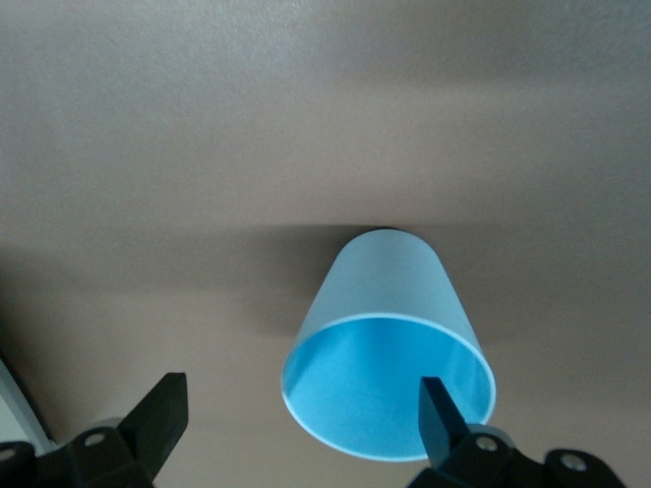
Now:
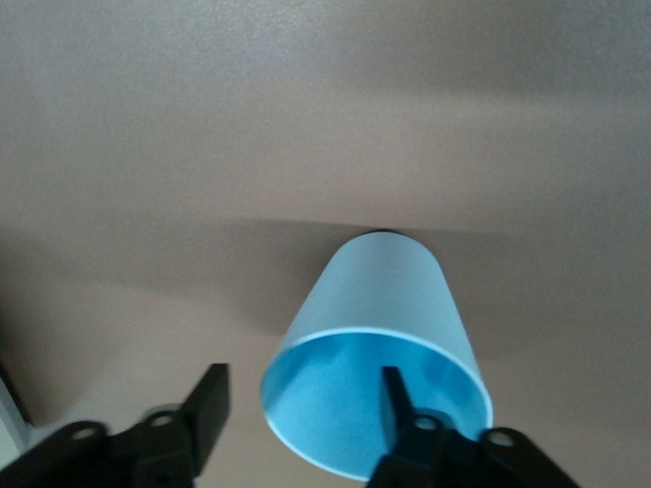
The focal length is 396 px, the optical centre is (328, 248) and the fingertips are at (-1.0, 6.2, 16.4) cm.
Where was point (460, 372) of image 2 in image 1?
[466, 351]
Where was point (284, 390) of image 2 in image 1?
[302, 379]
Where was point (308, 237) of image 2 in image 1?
[313, 239]
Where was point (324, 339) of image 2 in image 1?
[338, 327]
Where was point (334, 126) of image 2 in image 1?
[331, 134]
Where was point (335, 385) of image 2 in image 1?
[351, 370]
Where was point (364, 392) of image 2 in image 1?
[378, 378]
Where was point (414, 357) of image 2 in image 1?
[423, 338]
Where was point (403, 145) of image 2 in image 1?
[396, 147]
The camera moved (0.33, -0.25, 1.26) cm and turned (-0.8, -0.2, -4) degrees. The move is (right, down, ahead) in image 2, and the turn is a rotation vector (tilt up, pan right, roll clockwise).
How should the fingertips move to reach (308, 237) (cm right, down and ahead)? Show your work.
In image 1: (313, 239)
Lens distortion: small
Corrected for the turn = (313, 239) rotated by (0.8, 0.2, 4) degrees = (315, 232)
Shift in x = 315 − 308 = 7 px, too small to triangulate
Depth by eye ≈ 19.6 cm
Right of the camera = (x − centre x) × depth / focal length = (308 − 328) × 19.6 / 396 = -1.0 cm
Down from the camera = (y − centre y) × depth / focal length = (237 − 248) × 19.6 / 396 = -0.5 cm
From the fingertips = (right, down, depth) − fingertips = (-1.0, -0.5, 19.6) − (-1.0, 6.2, 16.4) = (0.0, -6.7, 3.2) cm
Between the fingers? no
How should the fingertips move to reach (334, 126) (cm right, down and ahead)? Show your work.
In image 1: (331, 134)
Lens distortion: small
Corrected for the turn = (331, 134) rotated by (0.8, 0.2, 4) degrees = (341, 129)
Shift in x = 341 − 334 = 7 px, too small to triangulate
Depth by eye ≈ 16.7 cm
Right of the camera = (x − centre x) × depth / focal length = (334 − 328) × 16.7 / 396 = 0.3 cm
Down from the camera = (y − centre y) × depth / focal length = (126 − 248) × 16.7 / 396 = -5.1 cm
From the fingertips = (right, down, depth) − fingertips = (0.3, -5.1, 16.7) − (-1.0, 6.2, 16.4) = (1.3, -11.3, 0.3) cm
Between the fingers? no
